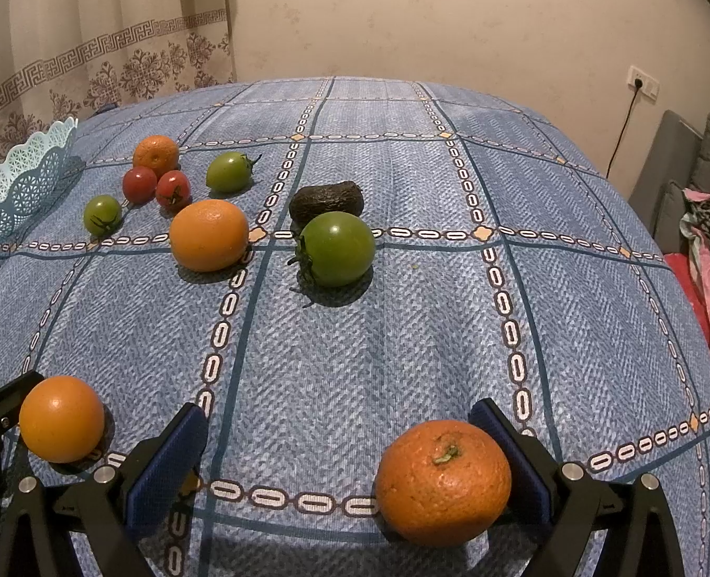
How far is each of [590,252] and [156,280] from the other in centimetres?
25.9

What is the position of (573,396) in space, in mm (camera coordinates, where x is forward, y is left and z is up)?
(106, -91, -42)

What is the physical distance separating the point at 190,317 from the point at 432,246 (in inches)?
4.95

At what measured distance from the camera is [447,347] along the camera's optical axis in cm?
12.7

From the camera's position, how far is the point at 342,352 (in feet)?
0.413

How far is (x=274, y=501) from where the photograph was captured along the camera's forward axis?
87 millimetres

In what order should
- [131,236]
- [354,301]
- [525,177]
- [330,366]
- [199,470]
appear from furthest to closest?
[525,177], [131,236], [354,301], [330,366], [199,470]

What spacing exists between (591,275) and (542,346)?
0.234 ft

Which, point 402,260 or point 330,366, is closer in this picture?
point 330,366

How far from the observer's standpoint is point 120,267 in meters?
0.154

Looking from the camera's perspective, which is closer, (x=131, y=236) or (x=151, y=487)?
(x=151, y=487)

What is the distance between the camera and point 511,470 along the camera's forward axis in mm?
73

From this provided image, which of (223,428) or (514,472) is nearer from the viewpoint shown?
(514,472)

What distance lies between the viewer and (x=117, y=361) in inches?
4.56

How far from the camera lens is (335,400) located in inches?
4.44

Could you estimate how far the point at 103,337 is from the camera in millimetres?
123

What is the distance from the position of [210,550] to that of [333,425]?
6.5 cm

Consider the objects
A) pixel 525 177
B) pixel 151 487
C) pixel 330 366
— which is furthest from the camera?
pixel 525 177

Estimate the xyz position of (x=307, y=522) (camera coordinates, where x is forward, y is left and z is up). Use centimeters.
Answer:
(8.3, 1.4, -7.5)

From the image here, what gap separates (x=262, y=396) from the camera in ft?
0.368

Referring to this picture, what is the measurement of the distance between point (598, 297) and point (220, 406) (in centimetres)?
19.1

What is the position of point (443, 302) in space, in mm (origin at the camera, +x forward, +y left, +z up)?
(142, -40, -6)

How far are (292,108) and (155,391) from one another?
12.17 inches
